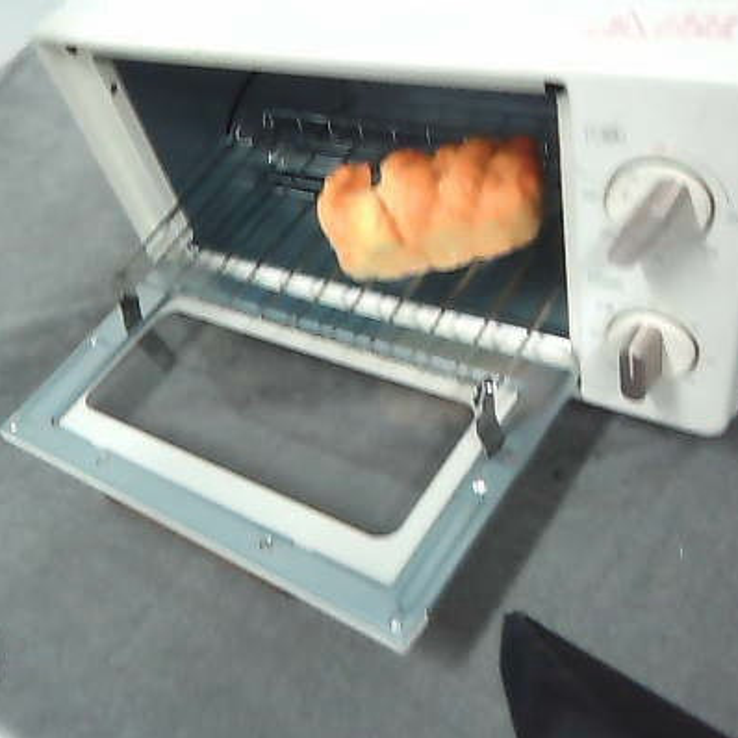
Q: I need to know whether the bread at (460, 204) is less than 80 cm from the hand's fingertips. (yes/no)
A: yes
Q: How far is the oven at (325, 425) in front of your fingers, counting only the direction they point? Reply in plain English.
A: Roughly 35.5 cm ahead of the tips.
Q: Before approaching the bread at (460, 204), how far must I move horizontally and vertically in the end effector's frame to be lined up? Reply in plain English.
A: Move the gripper 9.9 cm right and 3.4 cm up.
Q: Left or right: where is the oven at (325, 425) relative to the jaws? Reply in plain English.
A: Right, as far as I can tell.
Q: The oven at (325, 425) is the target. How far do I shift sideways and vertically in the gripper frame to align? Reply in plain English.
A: The alignment correction needed for the oven at (325, 425) in the gripper's frame is 4.6 cm right and 9.6 cm down.
